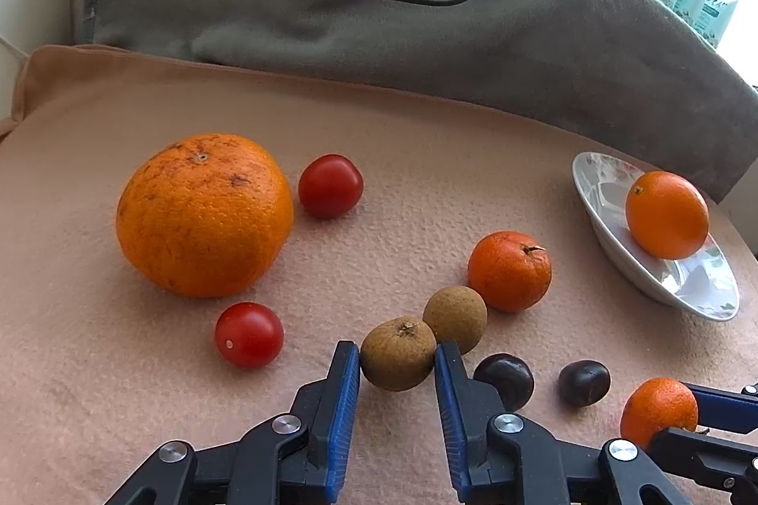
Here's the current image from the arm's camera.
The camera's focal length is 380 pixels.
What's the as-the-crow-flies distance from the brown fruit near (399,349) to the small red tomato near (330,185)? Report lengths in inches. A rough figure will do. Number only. 4
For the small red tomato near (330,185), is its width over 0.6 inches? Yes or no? yes
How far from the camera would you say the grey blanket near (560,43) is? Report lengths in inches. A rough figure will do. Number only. 10
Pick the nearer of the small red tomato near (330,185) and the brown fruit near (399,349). brown fruit
